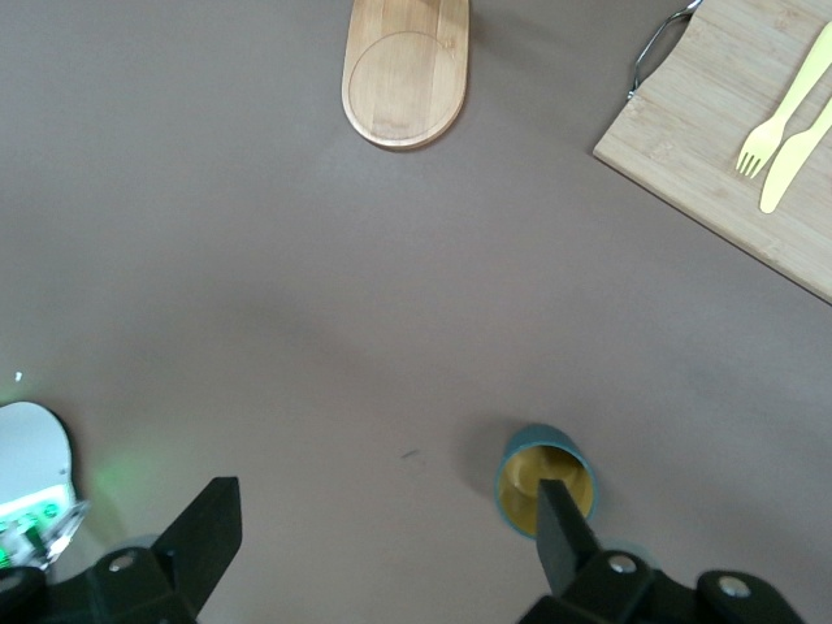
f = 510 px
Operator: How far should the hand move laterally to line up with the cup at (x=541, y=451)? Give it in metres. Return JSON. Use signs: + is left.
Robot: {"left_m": -0.129}
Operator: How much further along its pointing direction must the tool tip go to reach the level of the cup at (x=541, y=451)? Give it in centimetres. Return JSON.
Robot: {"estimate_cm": 32.4}
